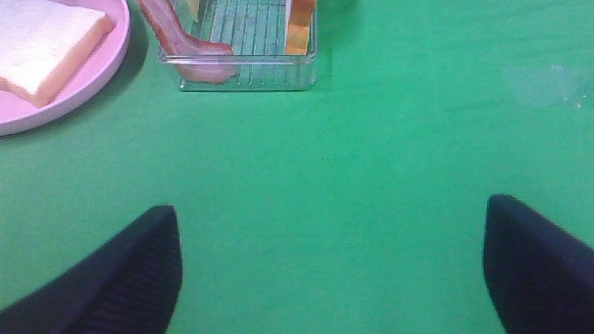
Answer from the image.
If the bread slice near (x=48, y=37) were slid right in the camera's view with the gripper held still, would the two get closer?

Yes

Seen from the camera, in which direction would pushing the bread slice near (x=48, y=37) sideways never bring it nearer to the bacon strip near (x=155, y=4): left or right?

Left

